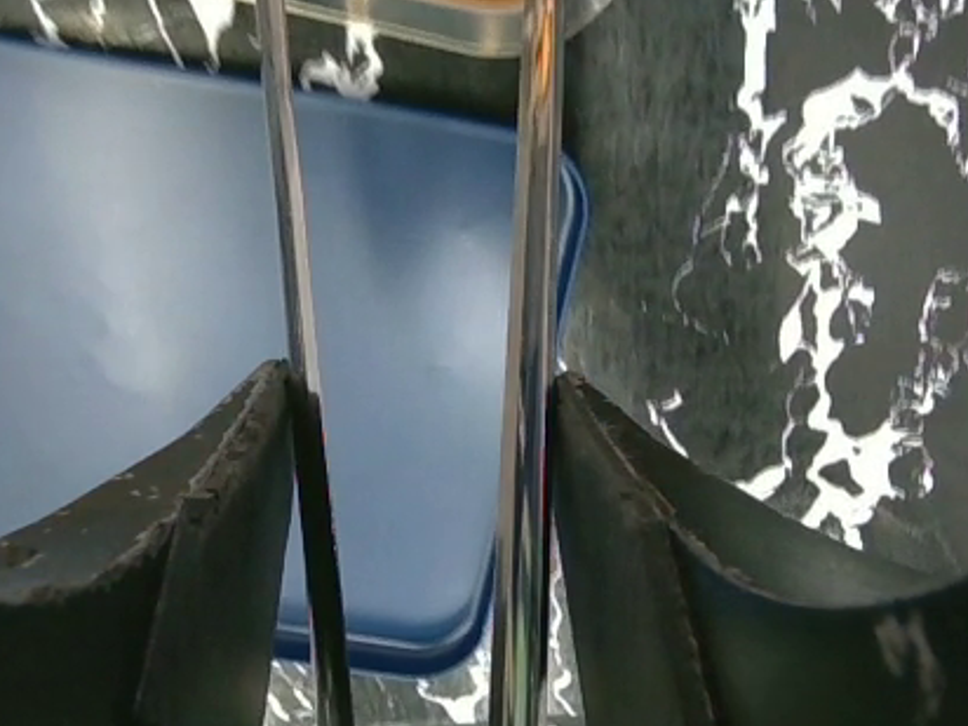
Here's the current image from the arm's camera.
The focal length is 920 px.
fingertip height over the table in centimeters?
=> 11.8
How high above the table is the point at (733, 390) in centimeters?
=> 0.0
